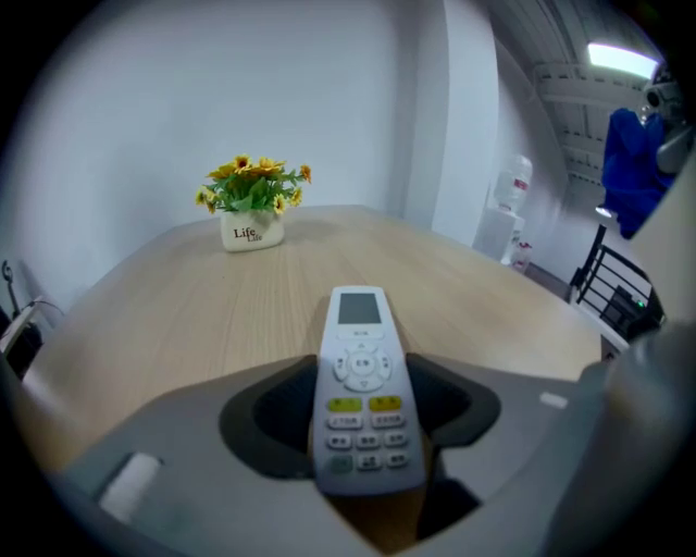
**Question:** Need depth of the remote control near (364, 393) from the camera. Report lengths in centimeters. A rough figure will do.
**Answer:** Its depth is about 7 centimeters.

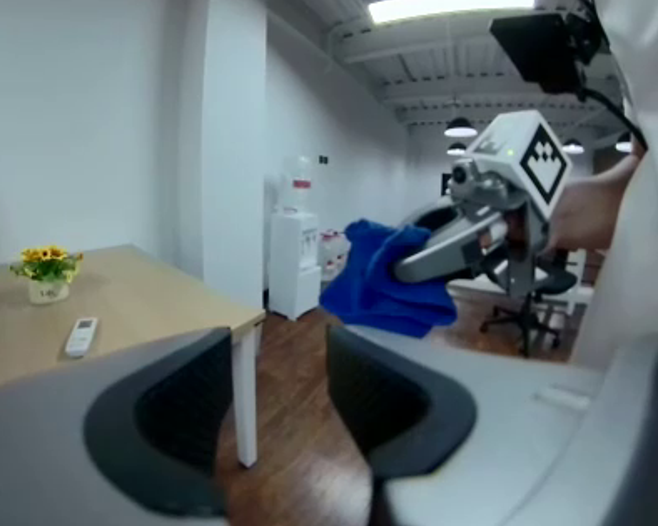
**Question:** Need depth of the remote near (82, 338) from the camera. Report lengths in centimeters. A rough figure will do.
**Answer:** Its depth is about 39 centimeters.

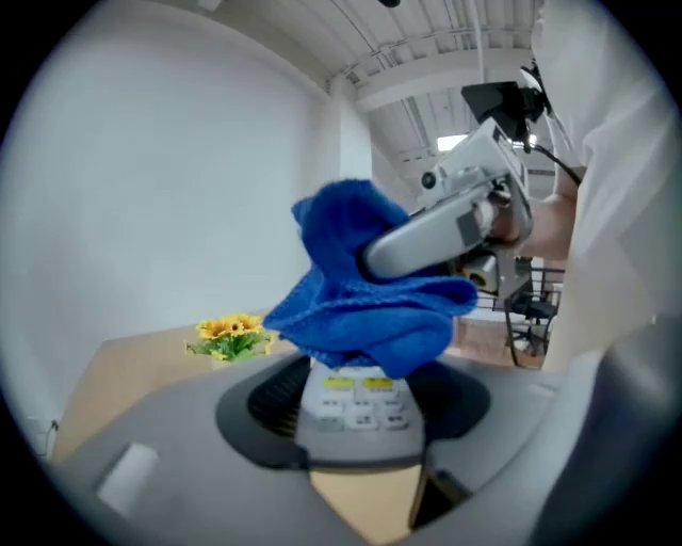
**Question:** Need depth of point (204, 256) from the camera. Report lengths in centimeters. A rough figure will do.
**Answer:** Its depth is about 66 centimeters.

